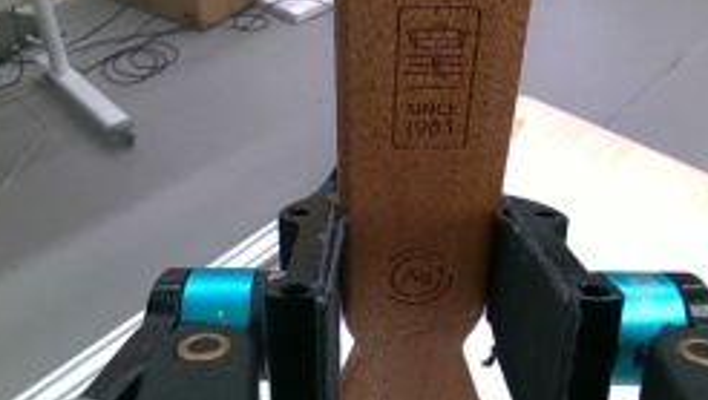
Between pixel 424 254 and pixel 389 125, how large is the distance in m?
0.020

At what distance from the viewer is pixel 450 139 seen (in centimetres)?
8.7

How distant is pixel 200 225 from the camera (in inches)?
58.96

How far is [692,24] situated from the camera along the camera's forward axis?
2.485 metres

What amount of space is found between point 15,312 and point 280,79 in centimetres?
107.7

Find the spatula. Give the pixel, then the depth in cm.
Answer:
[424,162], 8.8 cm

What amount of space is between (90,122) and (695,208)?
63.80 inches

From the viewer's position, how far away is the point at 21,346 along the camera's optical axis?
47.98 inches

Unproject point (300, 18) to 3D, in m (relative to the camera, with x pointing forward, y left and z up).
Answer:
(2.334, 0.198, 0.673)

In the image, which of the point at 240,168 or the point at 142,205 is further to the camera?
the point at 240,168

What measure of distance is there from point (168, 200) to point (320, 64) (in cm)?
78.5

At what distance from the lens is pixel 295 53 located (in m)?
2.161

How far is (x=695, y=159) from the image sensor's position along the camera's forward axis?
5.891ft

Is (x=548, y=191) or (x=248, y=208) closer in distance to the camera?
(x=548, y=191)

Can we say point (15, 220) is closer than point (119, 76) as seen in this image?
Yes

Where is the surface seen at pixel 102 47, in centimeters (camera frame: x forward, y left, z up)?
(214.5, 86.4, 52.3)

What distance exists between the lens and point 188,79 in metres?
2.006

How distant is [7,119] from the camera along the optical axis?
1800mm
